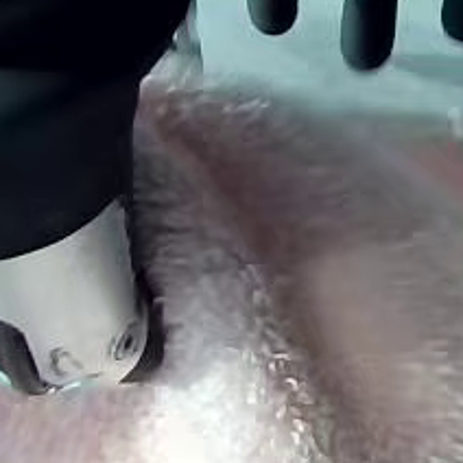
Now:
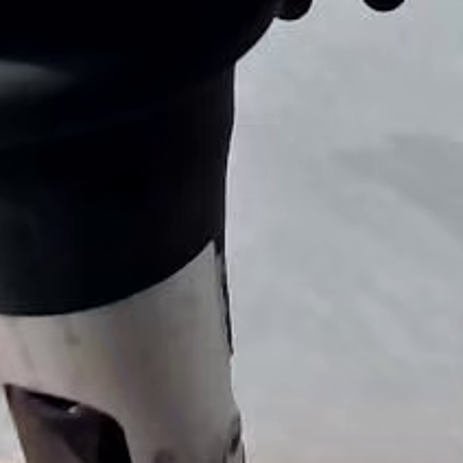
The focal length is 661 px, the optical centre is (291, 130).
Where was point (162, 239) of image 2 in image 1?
on the gripper
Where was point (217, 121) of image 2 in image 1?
on the gripper
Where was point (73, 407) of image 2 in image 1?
on the gripper
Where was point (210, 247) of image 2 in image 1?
on the gripper
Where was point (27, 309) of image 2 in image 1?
on the gripper
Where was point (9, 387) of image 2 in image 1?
on the gripper
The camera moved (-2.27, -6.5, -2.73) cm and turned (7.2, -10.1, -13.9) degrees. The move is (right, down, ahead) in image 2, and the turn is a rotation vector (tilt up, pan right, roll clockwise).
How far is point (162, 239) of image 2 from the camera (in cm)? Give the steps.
In image 1: it moves with the camera, so can't triangulate
Depth by eye: about 6.0 cm
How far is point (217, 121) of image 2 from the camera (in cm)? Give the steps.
In image 1: it moves with the camera, so can't triangulate
Depth by eye: about 6.1 cm
